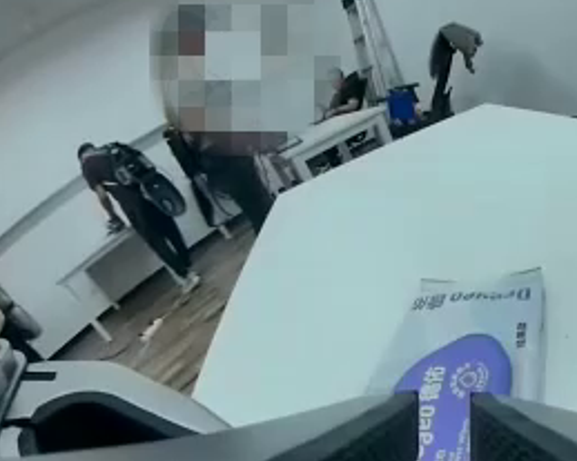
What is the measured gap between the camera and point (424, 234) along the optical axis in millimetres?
359

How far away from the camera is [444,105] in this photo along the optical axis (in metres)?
2.343

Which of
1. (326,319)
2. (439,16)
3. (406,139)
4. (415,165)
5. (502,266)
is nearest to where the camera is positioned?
(502,266)

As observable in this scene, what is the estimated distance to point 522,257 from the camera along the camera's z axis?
235 millimetres

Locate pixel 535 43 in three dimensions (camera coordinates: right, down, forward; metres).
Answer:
(1.754, -1.510, 1.870)

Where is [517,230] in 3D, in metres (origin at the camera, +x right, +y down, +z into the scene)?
(0.216, 0.001, 0.269)

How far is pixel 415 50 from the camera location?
120.22 inches

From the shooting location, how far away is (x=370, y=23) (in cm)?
331.0

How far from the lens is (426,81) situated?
3.165 m

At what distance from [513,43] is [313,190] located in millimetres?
2533

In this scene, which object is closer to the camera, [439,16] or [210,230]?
[439,16]

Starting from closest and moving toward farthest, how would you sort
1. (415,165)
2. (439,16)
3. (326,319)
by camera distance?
1. (326,319)
2. (415,165)
3. (439,16)

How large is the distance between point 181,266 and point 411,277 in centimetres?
295.5

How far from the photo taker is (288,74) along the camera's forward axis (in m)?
4.120

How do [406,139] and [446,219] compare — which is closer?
[446,219]

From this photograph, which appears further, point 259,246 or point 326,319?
point 259,246

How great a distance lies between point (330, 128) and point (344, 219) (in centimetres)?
136.4

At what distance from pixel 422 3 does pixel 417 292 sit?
11.190ft

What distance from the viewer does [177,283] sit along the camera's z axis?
3.426 m

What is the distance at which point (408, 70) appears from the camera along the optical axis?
3.307 metres

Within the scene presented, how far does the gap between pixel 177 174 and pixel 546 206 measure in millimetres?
4049

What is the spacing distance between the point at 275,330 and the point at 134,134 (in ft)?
12.986

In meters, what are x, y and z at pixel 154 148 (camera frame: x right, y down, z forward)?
(-1.490, -0.869, 3.866)
